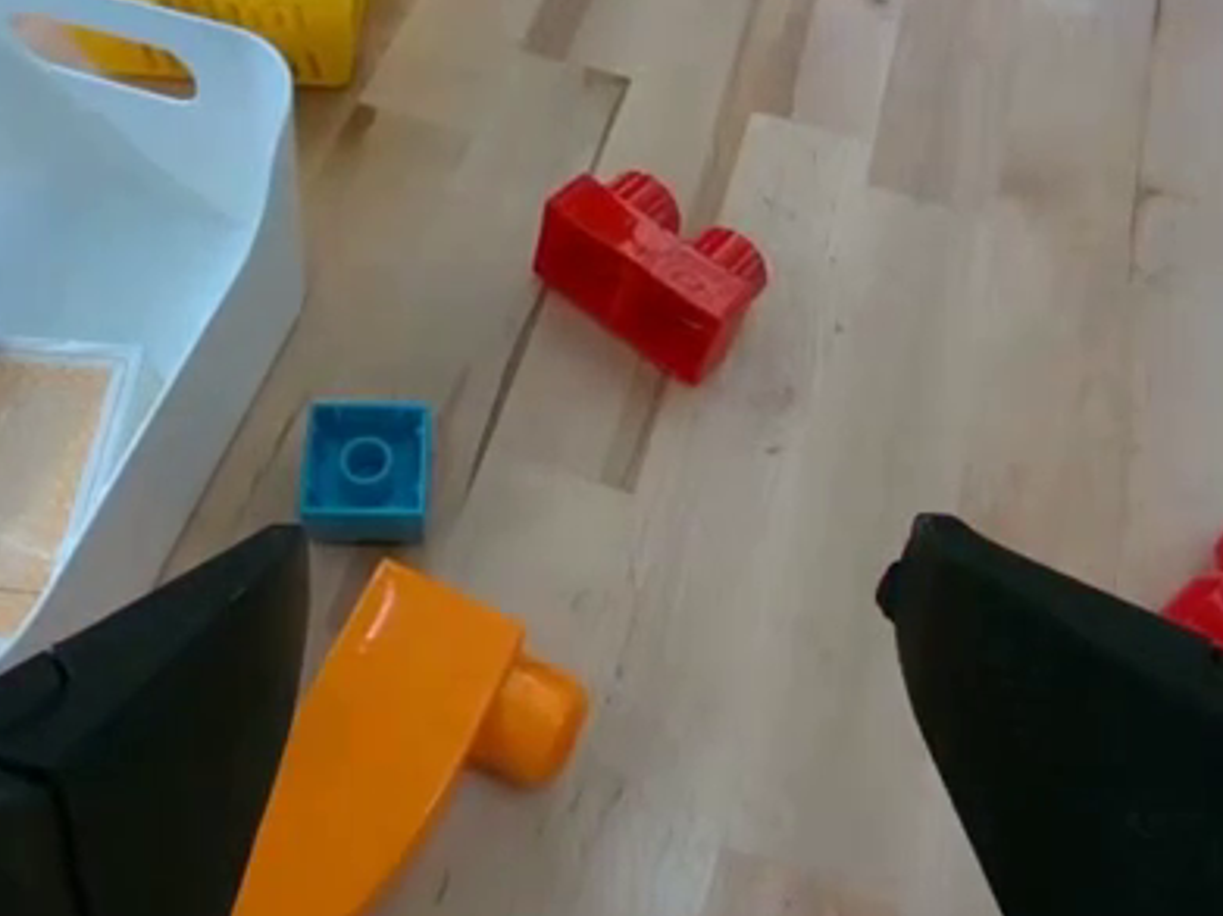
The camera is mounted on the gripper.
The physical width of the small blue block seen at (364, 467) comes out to 3.2 centimeters.
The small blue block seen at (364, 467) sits 26.7 centimeters from the camera.
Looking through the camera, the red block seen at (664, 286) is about 28.1 centimeters away.
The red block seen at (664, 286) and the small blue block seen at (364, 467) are 9.6 centimeters apart.
